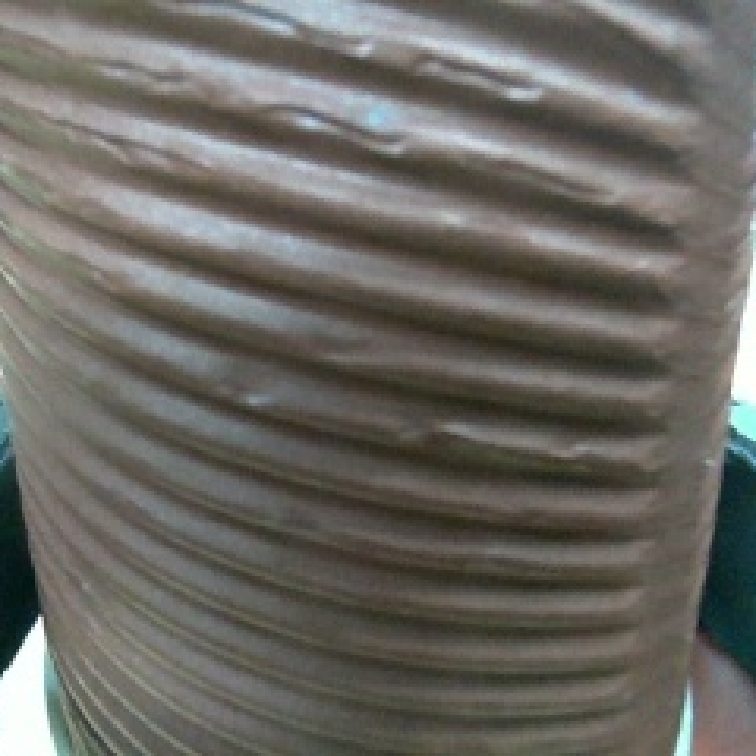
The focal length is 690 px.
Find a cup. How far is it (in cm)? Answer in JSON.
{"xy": [373, 379], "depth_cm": 4.5}
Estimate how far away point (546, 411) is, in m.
0.047
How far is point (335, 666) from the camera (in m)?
0.053
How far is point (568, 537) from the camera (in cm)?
5.1
